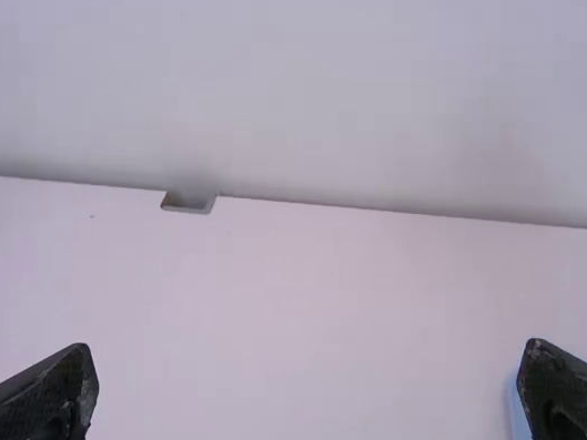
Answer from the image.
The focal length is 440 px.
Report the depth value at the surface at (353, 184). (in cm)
52.1
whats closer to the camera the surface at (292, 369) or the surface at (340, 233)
surface at (292, 369)
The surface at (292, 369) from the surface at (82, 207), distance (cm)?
33.6
